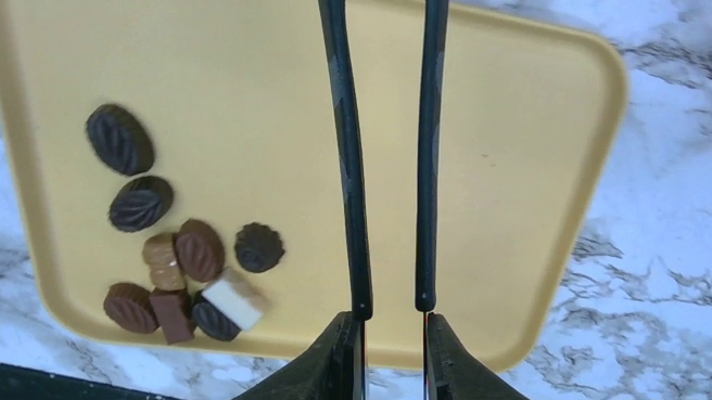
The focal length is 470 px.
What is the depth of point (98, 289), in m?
0.28
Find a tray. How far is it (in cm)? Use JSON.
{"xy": [212, 67], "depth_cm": 23.0}
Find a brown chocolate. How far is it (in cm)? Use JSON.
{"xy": [200, 246], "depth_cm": 26.3}
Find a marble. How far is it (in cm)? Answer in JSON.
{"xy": [711, 311], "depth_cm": 33.7}
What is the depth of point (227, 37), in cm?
22.4
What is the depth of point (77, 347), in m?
0.31
